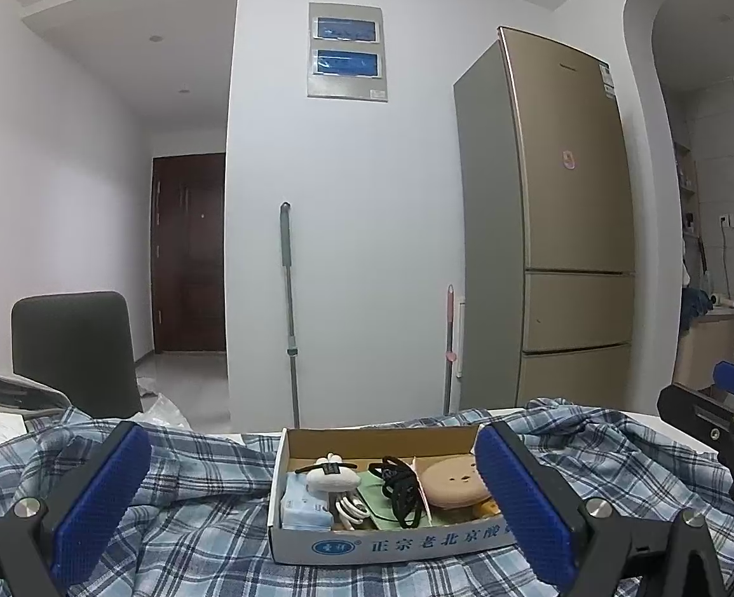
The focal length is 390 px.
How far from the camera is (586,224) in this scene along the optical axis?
1121 mm

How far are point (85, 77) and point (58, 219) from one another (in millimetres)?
1125

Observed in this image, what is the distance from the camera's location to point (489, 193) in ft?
4.338

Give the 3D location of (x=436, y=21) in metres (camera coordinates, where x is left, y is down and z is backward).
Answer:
(-0.371, -1.290, -1.484)

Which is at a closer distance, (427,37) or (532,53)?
(532,53)

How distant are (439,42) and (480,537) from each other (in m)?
1.846

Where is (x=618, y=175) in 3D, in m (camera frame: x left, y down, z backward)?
(-0.913, -0.438, -1.140)

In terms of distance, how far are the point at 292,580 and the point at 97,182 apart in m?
3.175

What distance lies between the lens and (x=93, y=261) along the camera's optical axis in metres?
2.433

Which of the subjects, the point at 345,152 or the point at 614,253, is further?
the point at 345,152

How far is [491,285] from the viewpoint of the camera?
1.347 m

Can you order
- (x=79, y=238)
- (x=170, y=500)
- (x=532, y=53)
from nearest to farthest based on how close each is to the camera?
(x=170, y=500), (x=532, y=53), (x=79, y=238)

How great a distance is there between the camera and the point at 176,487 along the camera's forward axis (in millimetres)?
289

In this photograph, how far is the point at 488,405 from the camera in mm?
1355

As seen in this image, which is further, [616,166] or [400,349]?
[400,349]

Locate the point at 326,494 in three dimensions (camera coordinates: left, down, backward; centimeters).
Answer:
(3.1, 16.8, -30.3)

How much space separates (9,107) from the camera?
118.7 centimetres

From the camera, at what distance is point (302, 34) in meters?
1.373

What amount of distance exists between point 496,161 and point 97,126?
9.369ft

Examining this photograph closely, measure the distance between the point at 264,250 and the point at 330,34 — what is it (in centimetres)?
98.8

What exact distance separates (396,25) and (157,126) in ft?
10.217

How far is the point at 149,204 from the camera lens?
363.7cm

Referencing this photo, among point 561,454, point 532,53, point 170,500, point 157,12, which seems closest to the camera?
point 170,500
